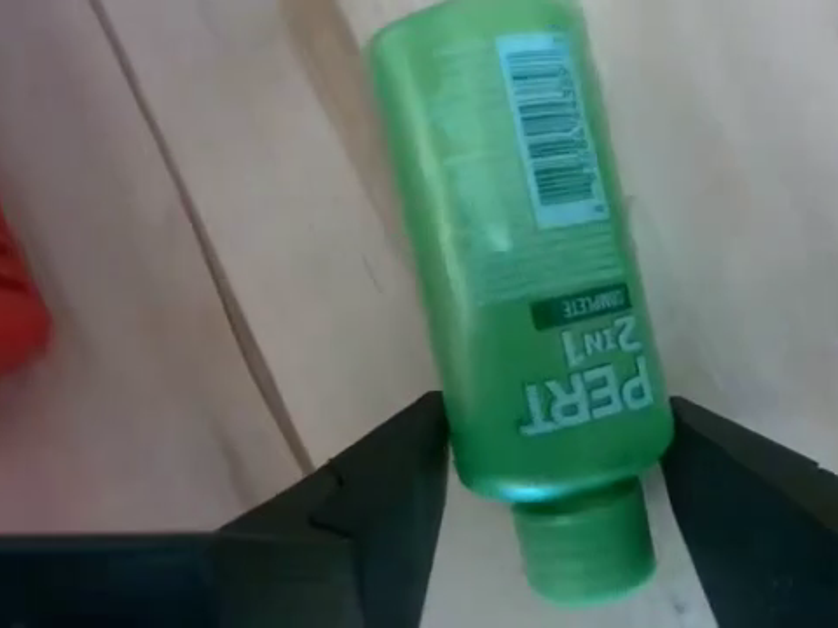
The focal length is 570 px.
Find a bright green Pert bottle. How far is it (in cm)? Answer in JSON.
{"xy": [526, 262], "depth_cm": 8.2}
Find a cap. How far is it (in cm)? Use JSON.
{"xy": [585, 545], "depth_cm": 8.6}
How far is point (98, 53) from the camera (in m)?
0.113
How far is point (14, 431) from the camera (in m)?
0.112
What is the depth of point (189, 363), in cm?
11.2
